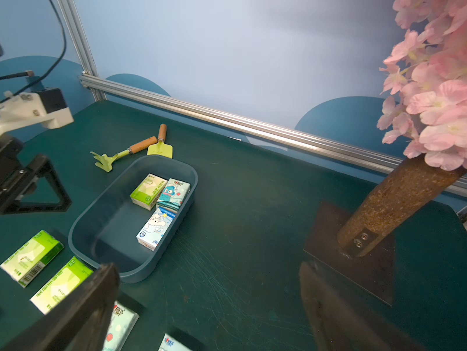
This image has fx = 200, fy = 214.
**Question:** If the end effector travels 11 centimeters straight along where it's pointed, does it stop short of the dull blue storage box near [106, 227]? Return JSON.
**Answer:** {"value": true}

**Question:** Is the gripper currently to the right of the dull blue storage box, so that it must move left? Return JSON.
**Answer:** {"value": true}

